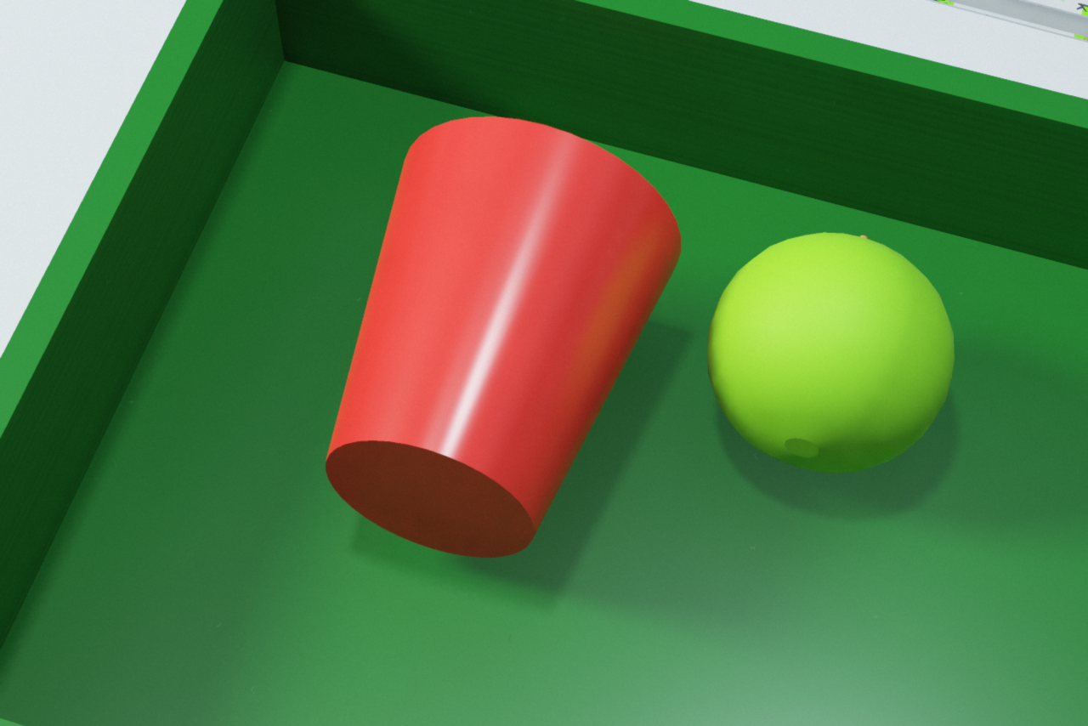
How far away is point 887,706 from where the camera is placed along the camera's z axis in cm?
65.4

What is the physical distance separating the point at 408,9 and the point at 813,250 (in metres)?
0.17

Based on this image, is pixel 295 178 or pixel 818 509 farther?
pixel 295 178

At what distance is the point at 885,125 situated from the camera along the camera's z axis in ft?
2.31

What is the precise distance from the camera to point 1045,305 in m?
0.73

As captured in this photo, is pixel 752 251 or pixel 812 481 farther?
pixel 752 251

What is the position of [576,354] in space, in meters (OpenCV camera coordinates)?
(0.009, -0.003, 0.635)

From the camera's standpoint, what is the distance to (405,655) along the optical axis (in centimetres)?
66.2

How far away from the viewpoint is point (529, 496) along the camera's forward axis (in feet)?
2.04

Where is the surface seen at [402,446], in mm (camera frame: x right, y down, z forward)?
(-40, 23, 613)

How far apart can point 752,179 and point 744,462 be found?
0.357 feet

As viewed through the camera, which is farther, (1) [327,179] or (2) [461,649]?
(1) [327,179]

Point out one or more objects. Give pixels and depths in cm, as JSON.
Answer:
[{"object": "cup", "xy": [495, 330], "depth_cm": 62.4}]

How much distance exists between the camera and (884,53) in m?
0.69

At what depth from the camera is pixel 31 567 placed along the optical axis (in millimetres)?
669

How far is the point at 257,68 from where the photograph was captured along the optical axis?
751 millimetres

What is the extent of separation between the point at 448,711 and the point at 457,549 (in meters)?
0.05

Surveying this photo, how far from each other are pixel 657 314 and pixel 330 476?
13.7cm
